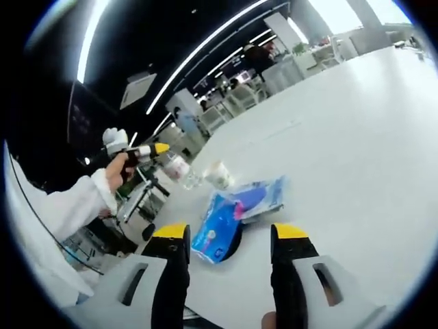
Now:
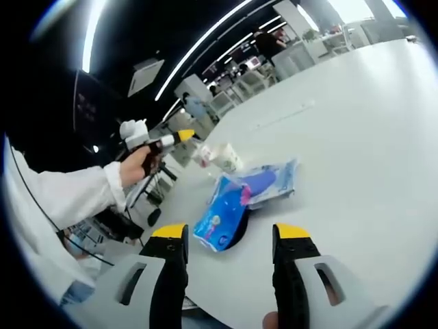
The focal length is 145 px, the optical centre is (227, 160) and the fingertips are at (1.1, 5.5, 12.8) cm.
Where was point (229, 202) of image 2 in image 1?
[223, 217]
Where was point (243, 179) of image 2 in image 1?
[235, 195]
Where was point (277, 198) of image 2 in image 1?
[268, 212]
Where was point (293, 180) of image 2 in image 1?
[282, 195]
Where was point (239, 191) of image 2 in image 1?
[232, 206]
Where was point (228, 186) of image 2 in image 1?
[221, 202]
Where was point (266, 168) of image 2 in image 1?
[257, 185]
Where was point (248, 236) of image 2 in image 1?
[243, 248]
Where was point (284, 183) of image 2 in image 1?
[274, 198]
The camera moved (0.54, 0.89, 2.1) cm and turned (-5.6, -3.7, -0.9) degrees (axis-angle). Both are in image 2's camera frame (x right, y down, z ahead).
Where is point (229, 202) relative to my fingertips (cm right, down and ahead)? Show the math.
In image 1: (223, 217)
Lens distortion: small
With the camera's turn undone = (223, 217) rotated by (5.6, 3.7, 0.9) degrees = (232, 201)
Parallax in x = 232 - 229 = 3 px, too small to triangulate
Depth by eye ≈ 26.9 cm
Right of the camera ≈ 0.4 cm
Down from the camera ≈ 8.1 cm
Offset = (right, down, depth) - fingertips = (0.4, 8.1, 26.9) - (1.1, 5.5, 12.8) = (-0.7, 2.6, 14.1) cm
Is that point where the fingertips would close? no
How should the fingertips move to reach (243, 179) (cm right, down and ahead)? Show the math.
In image 1: (235, 195)
Lens distortion: small
With the camera's turn undone = (235, 195) rotated by (5.6, 3.7, 0.9) degrees = (244, 181)
Parallax in y = 181 - 179 = 2 px, too small to triangulate
Depth by eye ≈ 35.0 cm
Right of the camera = (x - centre x) × depth / focal length = (243 - 227) × 35.0 / 145 = 3.9 cm
Down from the camera = (y - centre y) × depth / focal length = (179 - 160) × 35.0 / 145 = 4.6 cm
Offset = (right, down, depth) - fingertips = (3.9, 4.6, 35.0) - (1.1, 5.5, 12.8) = (2.8, -0.9, 22.2) cm
Is that point where the fingertips would close? no
